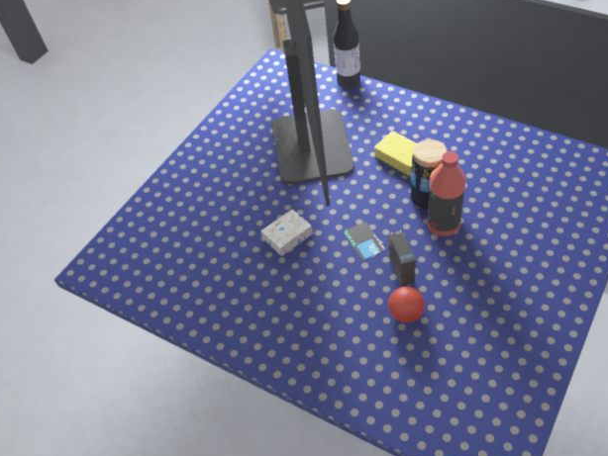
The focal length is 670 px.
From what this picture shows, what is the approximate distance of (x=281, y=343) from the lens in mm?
1255

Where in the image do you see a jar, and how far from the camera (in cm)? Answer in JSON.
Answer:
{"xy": [424, 169], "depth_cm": 132.4}

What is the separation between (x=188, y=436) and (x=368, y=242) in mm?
1115

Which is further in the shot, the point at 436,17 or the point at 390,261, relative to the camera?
the point at 436,17

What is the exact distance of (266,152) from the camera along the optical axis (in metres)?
1.58

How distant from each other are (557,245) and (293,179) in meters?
0.58

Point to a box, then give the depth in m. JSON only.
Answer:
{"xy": [286, 231], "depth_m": 1.387}

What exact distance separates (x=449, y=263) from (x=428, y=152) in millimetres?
225

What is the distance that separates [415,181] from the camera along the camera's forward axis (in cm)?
136.8

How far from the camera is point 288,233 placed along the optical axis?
1383 mm

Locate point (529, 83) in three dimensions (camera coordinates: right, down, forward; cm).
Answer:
(62.5, -40.1, 184.1)

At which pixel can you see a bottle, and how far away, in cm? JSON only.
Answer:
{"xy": [346, 46], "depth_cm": 159.2}

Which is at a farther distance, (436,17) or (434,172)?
(436,17)

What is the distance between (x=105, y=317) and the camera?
8.097ft

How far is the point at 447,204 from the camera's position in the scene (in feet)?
4.24

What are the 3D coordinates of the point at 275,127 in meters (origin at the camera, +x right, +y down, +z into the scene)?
(-0.067, -0.241, 1.614)

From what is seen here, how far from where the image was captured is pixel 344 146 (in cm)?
154.9

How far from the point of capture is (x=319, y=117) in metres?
1.10

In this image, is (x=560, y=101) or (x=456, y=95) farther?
(x=456, y=95)

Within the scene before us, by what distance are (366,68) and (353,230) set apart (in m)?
0.89
